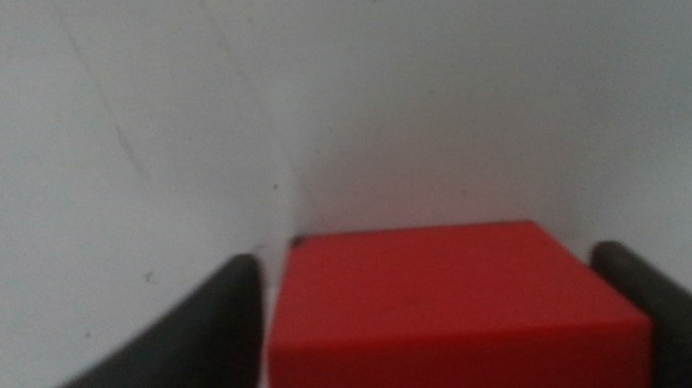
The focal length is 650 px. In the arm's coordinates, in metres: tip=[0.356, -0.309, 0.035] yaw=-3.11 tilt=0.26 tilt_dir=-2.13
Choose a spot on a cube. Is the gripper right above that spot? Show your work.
Cube: at (457, 311)
Going straight down, the gripper lands at: (426, 299)
Gap right in the picture ≈ 0.001 m
Gap up in the picture ≈ 0.007 m
Picture right, in the arm's axes = (cos(yaw), sin(yaw)) = (cos(-3.11), sin(-3.11)) = (-1.000, -0.032)
Picture up, in the arm's axes = (-sin(yaw), cos(yaw)) = (0.032, -1.000)
Move = gap right × picture right + gap up × picture up = 0.001 × (-1.000, -0.032) + 0.007 × (0.032, -1.000) = (-0.001, -0.007) m
Target = tip + move = (0.356, -0.309) + (-0.001, -0.007) = (0.355, -0.316) m
Distance to move = √((-0.001)² + (-0.007)²) = 0.007 m
Lined up (within 0.02 m)? 0.007 < 0.02, so yes
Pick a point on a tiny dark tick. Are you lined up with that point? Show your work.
Tiny dark tick: at (275, 186)
Going straight down, the gripper lands at: (426, 299)
Gap right in the picture ≈ -0.027 m
Gap up in the picture ≈ 0.018 m
Picture right, in the arm's axes = (cos(yaw), sin(yaw)) = (cos(-3.11), sin(-3.11)) = (-1.000, -0.032)
Picture up, in the arm's axes = (-sin(yaw), cos(yaw)) = (0.032, -1.000)
Move = gap right × picture right + gap up × picture up = -0.027 × (-1.000, -0.032) + 0.018 × (0.032, -1.000) = (0.028, -0.017) m
Target = tip + move = (0.356, -0.309) + (0.028, -0.017) = (0.384, -0.326) m
Distance to move = √(0.028² + (-0.017)²) = 0.033 m
Lined up (within 0.02 m)? 0.033 ≥ 0.02, so no
